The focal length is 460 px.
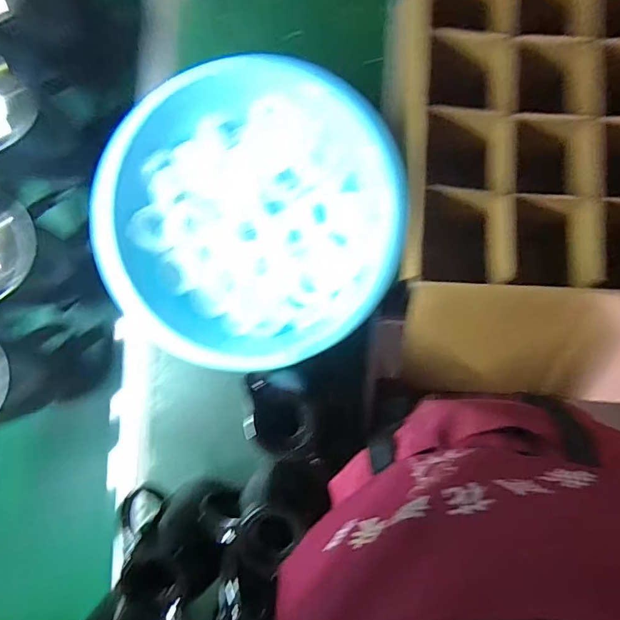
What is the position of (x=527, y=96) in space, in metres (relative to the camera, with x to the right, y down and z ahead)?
(0.365, -0.354, 0.789)

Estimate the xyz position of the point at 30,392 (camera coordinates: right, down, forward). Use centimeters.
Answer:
(-41.6, 12.6, 70.4)

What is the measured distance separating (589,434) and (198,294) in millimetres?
501

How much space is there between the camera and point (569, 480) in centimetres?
27.9

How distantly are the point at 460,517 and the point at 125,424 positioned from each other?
59.8 cm

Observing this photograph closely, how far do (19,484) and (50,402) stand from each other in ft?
0.420

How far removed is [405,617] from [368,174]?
54.4cm

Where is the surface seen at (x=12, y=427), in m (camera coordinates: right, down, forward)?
(-0.443, 0.177, 0.700)

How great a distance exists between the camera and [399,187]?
22.18 inches

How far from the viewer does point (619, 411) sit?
1.266m

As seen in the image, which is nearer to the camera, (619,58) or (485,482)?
(485,482)

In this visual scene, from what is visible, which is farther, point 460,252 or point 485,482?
point 460,252

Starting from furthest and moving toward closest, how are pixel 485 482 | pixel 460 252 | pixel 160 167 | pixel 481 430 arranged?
pixel 460 252
pixel 160 167
pixel 481 430
pixel 485 482

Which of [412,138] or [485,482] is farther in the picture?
[412,138]

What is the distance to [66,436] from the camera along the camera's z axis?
0.751m

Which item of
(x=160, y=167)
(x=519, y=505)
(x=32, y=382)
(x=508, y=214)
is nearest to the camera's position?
(x=519, y=505)

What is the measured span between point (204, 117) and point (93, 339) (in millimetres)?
388

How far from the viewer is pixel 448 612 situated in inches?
7.65

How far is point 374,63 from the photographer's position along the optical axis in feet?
2.299

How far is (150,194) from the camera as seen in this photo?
2.051 feet

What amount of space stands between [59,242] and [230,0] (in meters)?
0.457

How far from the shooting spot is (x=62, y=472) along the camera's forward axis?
746mm

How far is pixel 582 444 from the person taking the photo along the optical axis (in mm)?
406
